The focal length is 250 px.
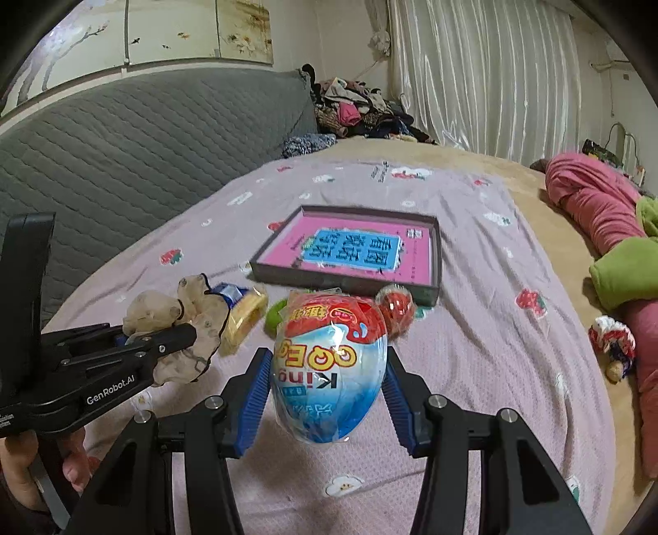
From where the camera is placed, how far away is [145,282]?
1.401ft

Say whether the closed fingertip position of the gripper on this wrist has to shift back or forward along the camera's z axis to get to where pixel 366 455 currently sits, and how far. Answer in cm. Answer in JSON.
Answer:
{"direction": "forward", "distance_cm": 6.0}

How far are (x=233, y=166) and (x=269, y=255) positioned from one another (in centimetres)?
74.8

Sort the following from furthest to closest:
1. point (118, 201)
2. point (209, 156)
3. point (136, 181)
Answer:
1. point (209, 156)
2. point (136, 181)
3. point (118, 201)

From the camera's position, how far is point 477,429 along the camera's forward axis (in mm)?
61

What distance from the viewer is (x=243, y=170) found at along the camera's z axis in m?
1.020

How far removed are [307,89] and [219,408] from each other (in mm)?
2036

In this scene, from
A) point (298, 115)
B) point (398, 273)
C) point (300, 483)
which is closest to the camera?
point (300, 483)

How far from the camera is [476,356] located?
0.255 metres

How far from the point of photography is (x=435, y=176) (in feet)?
2.480

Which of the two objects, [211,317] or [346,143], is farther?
[346,143]

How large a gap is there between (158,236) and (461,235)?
0.727m

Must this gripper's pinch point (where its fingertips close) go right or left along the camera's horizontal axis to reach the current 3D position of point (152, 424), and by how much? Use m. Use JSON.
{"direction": "left", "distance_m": 0.057}

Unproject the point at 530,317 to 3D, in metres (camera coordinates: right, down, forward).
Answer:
(0.298, 0.043, 0.280)

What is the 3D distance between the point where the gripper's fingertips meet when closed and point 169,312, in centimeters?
12.0

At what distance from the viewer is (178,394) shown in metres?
0.248

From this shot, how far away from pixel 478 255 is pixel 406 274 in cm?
16.4

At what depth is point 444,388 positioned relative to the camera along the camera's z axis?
0.232 meters

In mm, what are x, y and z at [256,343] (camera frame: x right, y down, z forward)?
(-89, 71, 309)

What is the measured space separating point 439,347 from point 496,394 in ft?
0.306

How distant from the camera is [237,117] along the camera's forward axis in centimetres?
92.5

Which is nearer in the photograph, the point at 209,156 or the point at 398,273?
the point at 398,273

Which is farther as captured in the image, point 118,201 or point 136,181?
point 136,181

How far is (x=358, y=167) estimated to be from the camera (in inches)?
33.53

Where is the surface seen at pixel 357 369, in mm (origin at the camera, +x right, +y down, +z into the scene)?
(12, 31, 92)

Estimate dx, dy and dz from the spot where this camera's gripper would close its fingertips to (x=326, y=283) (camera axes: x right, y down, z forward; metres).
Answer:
(-0.001, -0.042, 0.253)

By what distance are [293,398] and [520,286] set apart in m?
0.419
